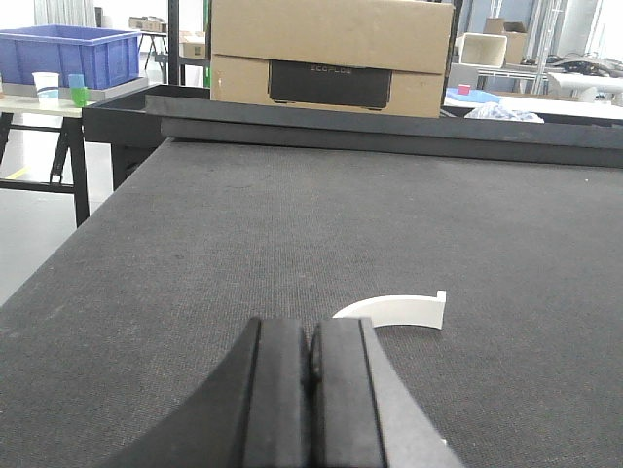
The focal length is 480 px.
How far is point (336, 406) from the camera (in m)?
0.08
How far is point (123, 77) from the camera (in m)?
1.59
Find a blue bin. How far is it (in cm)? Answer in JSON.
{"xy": [68, 54], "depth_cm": 138.3}
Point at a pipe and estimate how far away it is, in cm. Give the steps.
Location: (398, 310)
Endpoints: (339, 310), (444, 310)
Apparent span = 444 - 339 = 105 px
Actual span ~ 9.0 cm
Distance = focal length * actual span / apparent span = 480 * 9.0 / 105 = 41.1 cm
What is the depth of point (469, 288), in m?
0.48
